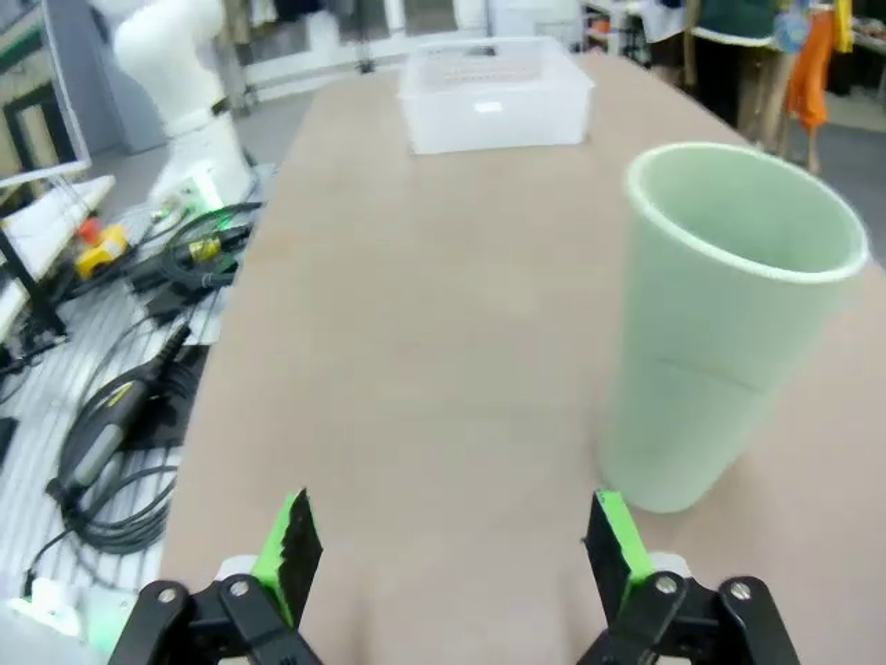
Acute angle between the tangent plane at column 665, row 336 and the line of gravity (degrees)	4
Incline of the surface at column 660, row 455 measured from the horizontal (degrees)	86
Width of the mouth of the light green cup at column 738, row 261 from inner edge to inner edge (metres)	0.08
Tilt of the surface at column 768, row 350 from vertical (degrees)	5
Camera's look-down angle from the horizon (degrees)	44
